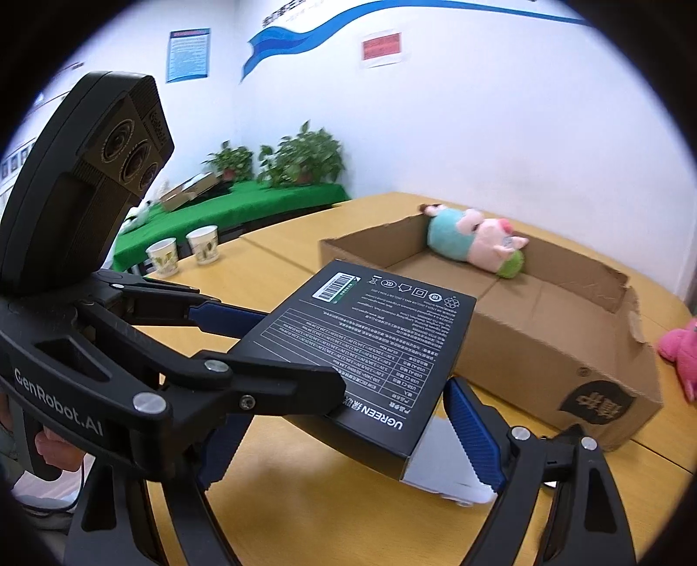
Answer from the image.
does the spot at [294, 113] sit further than 300 cm away from the lens
(Y/N)
Answer: N
does the spot at [422, 501] sit further than 7 cm away from the lens
(Y/N)
Answer: Y
does the spot at [486, 266] sit further than 100 cm away from the lens
(Y/N)
Answer: N
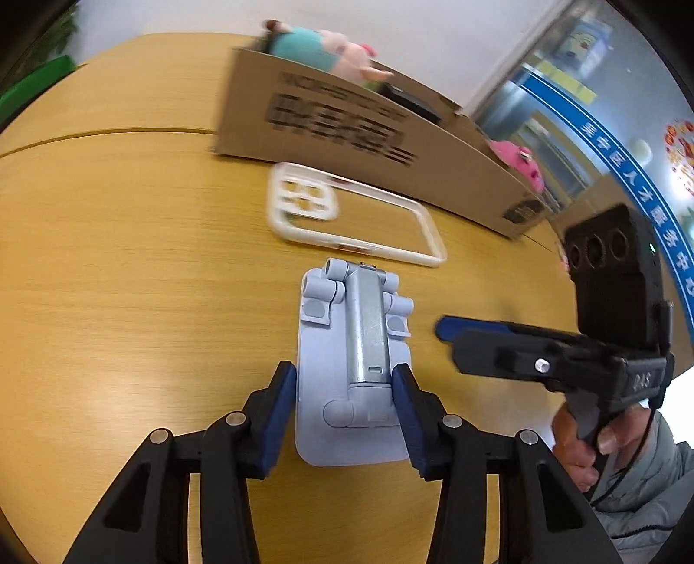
does the spot at [265, 347] sit further than 31 cm away from the lens
(Y/N)
Answer: N
does the spot at [253, 263] sit further than 30 cm away from the lens
(Y/N)
Answer: N
does the spot at [273, 436] sit further than 4 cm away from the lens
(Y/N)
Answer: Y
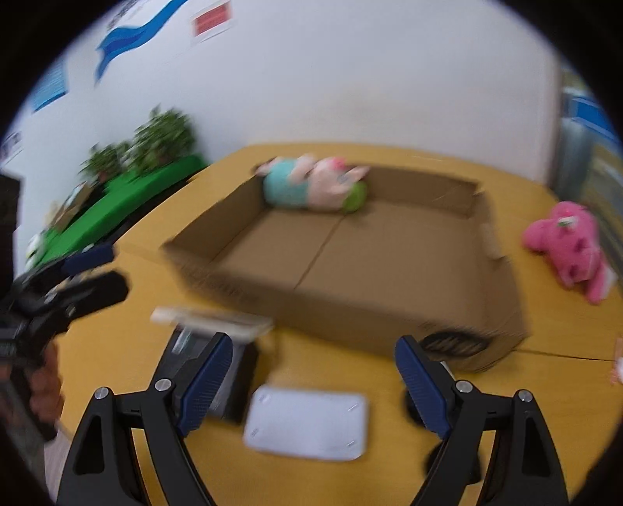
does the spot at [363, 461] sit further than 26 cm away from the lens
(Y/N)
Answer: N
does the spot at [312, 308] sit further than 10 cm away from the lens
(Y/N)
Answer: Y
does the spot at [148, 171] sit further than 40 cm away from the lens
(Y/N)
Answer: Y
